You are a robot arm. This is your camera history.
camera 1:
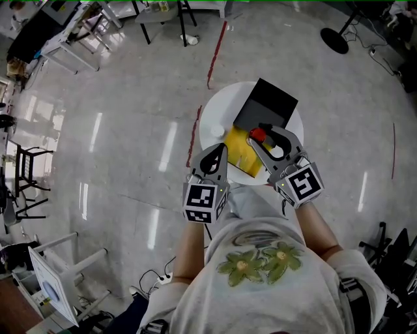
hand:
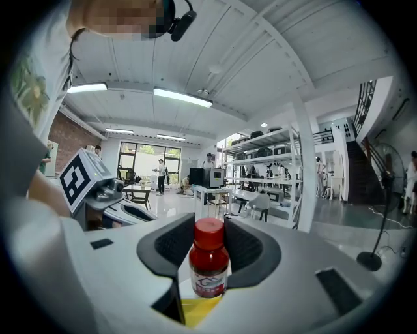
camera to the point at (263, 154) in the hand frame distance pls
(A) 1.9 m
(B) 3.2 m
(A)
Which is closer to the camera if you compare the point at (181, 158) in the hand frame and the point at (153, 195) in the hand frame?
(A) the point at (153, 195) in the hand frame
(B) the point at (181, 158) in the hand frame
(A)
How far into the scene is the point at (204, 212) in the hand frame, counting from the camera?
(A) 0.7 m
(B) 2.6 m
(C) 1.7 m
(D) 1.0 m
(B)
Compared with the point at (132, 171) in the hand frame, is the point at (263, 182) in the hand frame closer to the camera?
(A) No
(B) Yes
(B)
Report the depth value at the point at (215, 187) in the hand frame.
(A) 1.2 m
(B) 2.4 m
(B)
